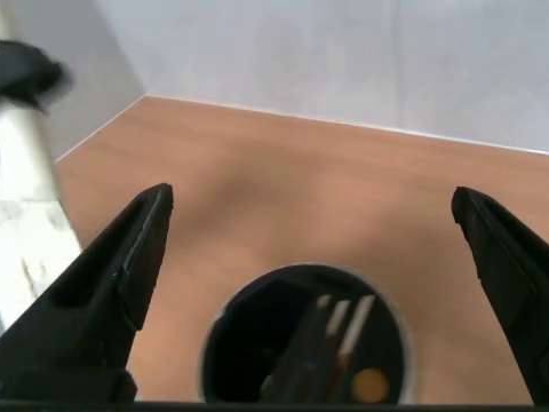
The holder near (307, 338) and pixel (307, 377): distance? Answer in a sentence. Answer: The holder near (307, 338) and pixel (307, 377) sit about 2.7 centimetres from each other.
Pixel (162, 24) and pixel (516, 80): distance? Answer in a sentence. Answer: Pixel (162, 24) and pixel (516, 80) sit about 72.2 centimetres from each other.
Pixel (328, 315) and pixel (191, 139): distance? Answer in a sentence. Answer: Pixel (328, 315) and pixel (191, 139) sit about 72.5 centimetres from each other.
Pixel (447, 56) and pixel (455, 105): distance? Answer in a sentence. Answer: Pixel (447, 56) and pixel (455, 105) sit about 8.4 centimetres from each other.
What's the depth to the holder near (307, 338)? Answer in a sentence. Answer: Along the camera's viewing axis, the holder near (307, 338) is 26.6 centimetres out.
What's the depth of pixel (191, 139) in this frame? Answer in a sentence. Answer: Looking through the camera, pixel (191, 139) is about 91.5 centimetres away.
